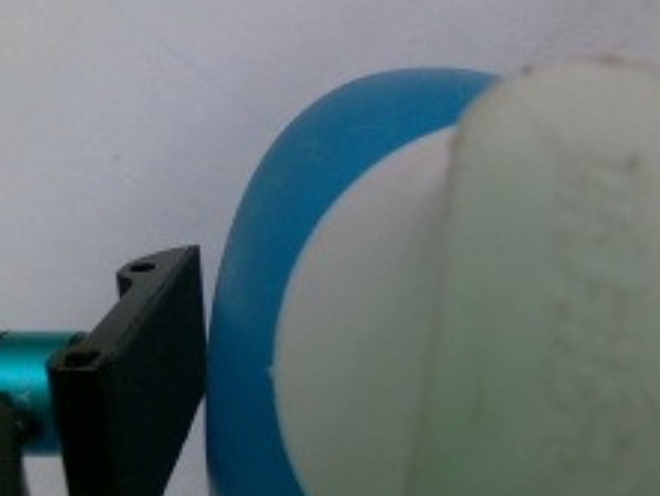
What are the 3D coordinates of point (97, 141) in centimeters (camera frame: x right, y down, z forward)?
(-8.4, -3.8, 24.0)

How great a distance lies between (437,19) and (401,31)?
1.4cm

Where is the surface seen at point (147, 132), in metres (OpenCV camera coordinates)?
(-0.066, -0.042, 0.240)

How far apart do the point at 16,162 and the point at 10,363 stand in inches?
7.03

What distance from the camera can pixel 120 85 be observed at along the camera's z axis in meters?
0.243

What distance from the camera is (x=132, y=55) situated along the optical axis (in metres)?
0.245

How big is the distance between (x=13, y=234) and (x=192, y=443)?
0.322ft

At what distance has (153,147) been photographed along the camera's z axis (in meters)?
0.239

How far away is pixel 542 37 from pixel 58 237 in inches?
7.59

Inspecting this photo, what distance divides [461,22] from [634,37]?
0.066m

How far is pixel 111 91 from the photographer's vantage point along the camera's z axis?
0.243m

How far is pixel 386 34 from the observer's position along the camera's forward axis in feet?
0.808

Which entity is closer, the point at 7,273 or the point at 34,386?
the point at 34,386

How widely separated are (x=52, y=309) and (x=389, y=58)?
15.2 centimetres

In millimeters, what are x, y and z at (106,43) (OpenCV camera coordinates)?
(-83, -76, 246)

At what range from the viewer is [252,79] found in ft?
0.799

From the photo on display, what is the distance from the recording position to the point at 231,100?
24.2 centimetres

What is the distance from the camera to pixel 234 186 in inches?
9.31

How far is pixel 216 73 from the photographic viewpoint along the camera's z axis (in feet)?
0.801
